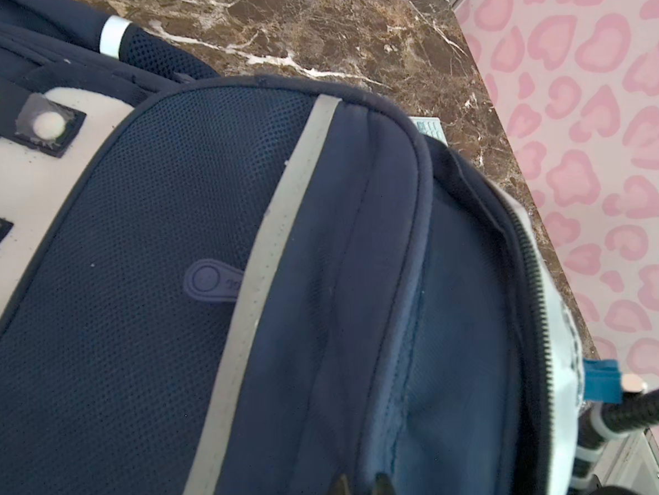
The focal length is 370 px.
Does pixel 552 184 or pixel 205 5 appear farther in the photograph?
pixel 552 184

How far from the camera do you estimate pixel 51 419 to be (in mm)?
133

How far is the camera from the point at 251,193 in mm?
148

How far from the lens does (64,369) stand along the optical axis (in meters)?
0.14

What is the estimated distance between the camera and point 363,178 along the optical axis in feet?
0.42

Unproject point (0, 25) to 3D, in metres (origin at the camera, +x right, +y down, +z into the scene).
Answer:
(-0.167, -0.106, 0.216)

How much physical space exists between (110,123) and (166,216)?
9.4 centimetres

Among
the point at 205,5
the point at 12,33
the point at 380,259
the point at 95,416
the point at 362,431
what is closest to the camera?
the point at 362,431

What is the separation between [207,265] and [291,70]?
1.109 feet

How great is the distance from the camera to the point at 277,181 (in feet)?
0.47

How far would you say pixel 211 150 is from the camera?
0.531 ft

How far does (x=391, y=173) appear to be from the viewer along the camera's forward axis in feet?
0.39

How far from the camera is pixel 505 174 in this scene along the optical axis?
59.4cm

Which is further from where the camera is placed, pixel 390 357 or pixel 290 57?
pixel 290 57

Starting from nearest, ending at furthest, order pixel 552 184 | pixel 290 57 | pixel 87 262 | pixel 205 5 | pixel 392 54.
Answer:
1. pixel 87 262
2. pixel 205 5
3. pixel 290 57
4. pixel 392 54
5. pixel 552 184

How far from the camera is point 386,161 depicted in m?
0.12

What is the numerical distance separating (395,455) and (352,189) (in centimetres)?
7.8

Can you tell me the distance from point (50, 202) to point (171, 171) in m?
0.07

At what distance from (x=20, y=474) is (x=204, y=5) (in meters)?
0.40

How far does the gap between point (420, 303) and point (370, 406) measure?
3.4 cm

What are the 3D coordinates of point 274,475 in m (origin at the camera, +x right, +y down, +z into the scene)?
(-0.015, 0.058, 0.099)

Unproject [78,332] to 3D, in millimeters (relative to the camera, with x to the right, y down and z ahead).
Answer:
(-93, 30, 145)

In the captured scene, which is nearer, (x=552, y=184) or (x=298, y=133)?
(x=298, y=133)
